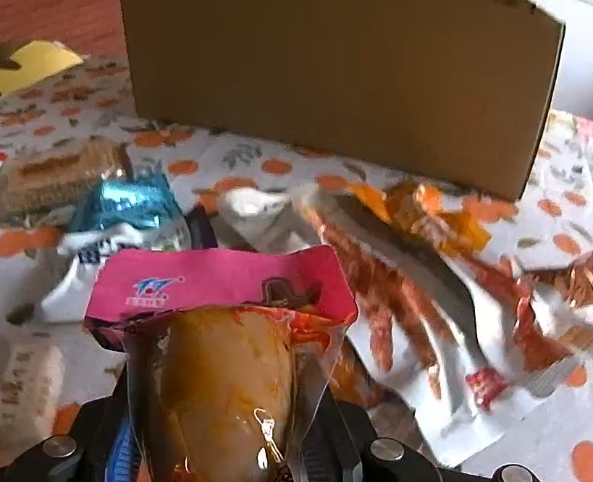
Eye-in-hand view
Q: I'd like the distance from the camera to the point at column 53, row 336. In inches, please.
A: 7 inches
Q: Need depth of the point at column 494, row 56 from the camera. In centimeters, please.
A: 22 centimeters
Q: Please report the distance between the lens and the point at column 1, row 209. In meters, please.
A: 0.22 meters
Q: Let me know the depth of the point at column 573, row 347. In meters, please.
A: 0.16 meters
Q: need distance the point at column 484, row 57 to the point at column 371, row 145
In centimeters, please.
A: 10 centimeters
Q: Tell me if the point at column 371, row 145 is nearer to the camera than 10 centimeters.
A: No
